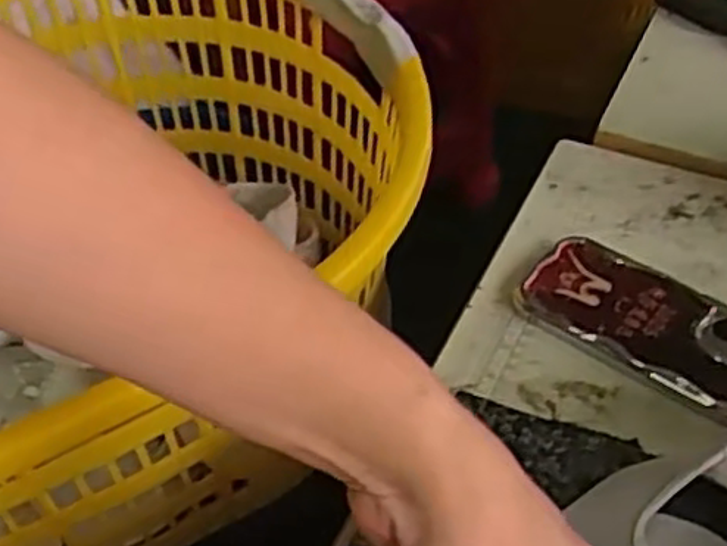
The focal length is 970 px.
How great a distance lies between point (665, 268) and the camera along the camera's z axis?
63.6 cm

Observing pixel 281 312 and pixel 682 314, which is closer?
pixel 281 312

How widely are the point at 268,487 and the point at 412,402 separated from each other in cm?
51.1

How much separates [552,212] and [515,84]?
3.491ft

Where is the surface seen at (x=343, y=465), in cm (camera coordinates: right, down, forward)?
(-0.6, 6.1, 30.5)

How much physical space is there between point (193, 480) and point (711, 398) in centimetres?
35.8

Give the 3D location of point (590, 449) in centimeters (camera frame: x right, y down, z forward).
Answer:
(12.4, 9.7, 51.9)

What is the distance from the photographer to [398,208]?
623mm

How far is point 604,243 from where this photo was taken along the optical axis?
2.148 feet

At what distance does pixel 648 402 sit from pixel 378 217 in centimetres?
20.5

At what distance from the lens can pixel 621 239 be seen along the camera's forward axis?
0.660 metres

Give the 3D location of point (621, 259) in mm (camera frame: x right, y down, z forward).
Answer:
(172, -9, 637)

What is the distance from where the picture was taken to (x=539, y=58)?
5.503ft

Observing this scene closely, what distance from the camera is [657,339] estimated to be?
0.581 meters

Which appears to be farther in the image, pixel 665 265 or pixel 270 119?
pixel 270 119

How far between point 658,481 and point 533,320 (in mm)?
150

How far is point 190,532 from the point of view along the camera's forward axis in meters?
0.760

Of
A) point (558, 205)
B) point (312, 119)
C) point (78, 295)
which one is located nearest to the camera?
point (78, 295)

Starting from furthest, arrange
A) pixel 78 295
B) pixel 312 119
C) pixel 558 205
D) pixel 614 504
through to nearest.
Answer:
pixel 312 119 > pixel 558 205 > pixel 614 504 > pixel 78 295

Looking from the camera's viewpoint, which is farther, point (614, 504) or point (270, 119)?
point (270, 119)

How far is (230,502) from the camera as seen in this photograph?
760 millimetres

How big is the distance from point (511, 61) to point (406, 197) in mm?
1120

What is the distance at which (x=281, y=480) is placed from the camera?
0.782 m
